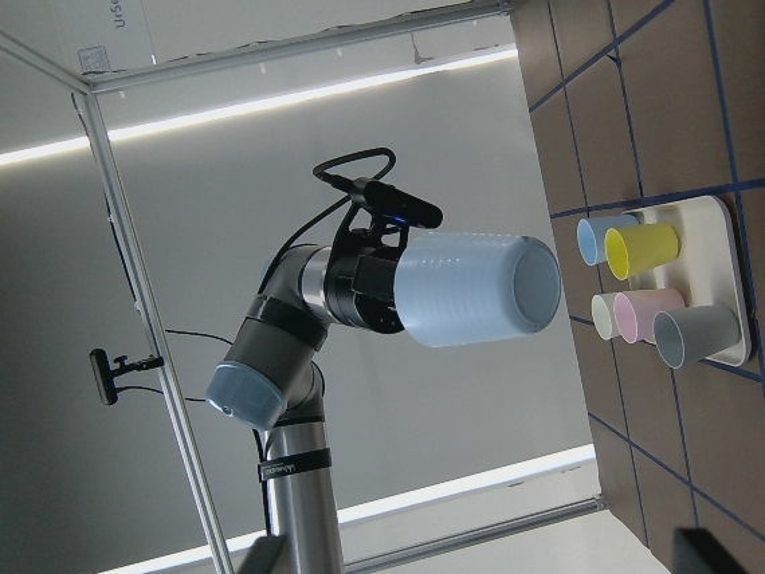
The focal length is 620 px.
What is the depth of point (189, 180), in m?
2.53
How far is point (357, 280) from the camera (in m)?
0.55
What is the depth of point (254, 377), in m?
0.61
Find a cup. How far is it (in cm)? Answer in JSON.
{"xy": [693, 334], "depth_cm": 77.0}
